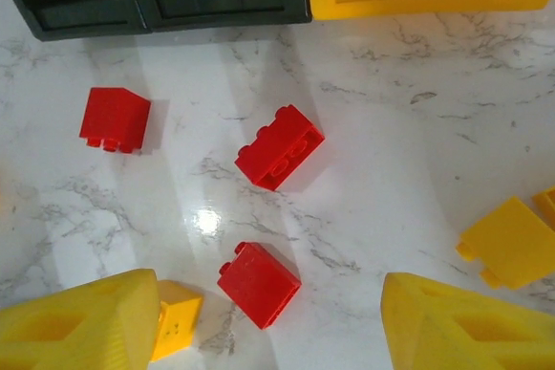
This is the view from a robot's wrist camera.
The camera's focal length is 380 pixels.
Question: Hauling the yellow slab at (513, 244) over to the flat red lego at (259, 285), which side of the yellow slab at (513, 244) is the trailing side, left or right?
Answer: Right.

Question: If the image were mirrored left to right before planning, on which side, left or right, would the yellow slab at (513, 244) appear?
Answer: Left.

Question: If the picture loses rows of pixels from its top, does the square red lego at (116, 118) outlast the flat red lego at (259, 285)?
Answer: No.

Question: With x growing to the right, is centre_x minus the square red lego at (116, 118)'s x greater than zero?
Answer: Yes.

Question: Setting something down next to the tilted red lego at (279, 147) but not between the tilted red lego at (279, 147) and the square red lego at (116, 118), which side of the tilted red lego at (279, 147) should it go, left or right?
Answer: Right.

